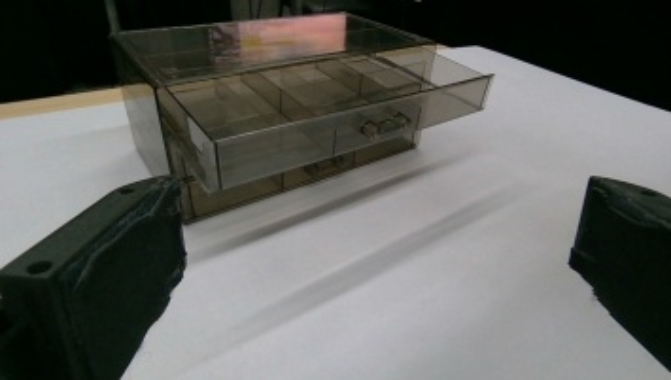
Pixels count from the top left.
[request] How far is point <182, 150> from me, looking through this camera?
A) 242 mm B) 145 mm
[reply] A)
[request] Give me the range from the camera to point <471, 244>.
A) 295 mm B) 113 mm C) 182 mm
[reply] A)
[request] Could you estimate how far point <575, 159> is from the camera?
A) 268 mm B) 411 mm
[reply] B)
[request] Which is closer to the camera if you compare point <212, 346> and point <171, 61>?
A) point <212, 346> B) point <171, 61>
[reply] A)
